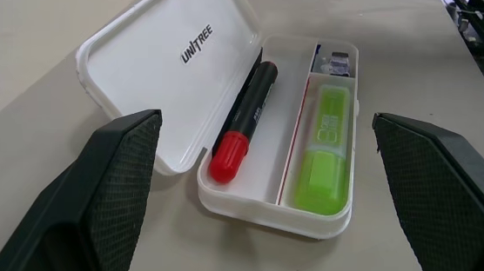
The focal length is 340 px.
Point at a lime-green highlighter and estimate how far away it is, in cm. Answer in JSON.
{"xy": [319, 191], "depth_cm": 17.8}
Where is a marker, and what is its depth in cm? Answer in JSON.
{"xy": [225, 164], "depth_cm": 19.9}
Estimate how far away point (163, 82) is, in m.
0.204
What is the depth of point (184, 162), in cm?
19.2
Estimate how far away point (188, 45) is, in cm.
23.5
